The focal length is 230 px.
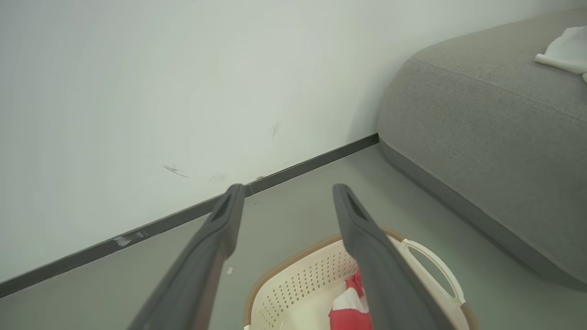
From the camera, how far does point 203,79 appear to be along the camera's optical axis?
0.422 metres

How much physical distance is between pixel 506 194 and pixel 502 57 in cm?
25.0

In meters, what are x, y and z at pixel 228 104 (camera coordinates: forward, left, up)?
(0.474, 0.134, 0.116)

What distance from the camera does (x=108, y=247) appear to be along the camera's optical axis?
0.541 m

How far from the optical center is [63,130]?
36.9 centimetres

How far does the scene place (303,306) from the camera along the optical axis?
42.4cm

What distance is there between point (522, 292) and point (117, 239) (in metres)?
0.906

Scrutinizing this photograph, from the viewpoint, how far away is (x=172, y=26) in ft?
1.154

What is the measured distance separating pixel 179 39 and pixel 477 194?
24.42 inches

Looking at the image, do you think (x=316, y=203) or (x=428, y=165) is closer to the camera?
(x=428, y=165)

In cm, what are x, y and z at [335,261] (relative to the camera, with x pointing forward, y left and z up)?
(40.7, -7.8, -18.4)

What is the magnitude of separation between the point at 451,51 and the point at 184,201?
2.325 ft

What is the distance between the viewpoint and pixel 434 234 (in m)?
0.524

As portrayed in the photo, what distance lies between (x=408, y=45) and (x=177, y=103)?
1.937 feet

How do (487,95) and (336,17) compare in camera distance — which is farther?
(336,17)

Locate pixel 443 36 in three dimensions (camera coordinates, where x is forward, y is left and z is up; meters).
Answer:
(0.622, -0.433, 0.352)

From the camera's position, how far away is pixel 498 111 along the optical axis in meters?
0.367

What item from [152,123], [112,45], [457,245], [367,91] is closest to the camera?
[112,45]

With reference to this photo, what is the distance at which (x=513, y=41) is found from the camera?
44.0 cm

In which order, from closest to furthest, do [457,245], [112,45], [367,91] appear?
1. [112,45]
2. [457,245]
3. [367,91]

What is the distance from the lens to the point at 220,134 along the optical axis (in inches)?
20.08

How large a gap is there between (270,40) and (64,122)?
38.7 cm

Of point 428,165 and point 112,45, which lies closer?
point 112,45
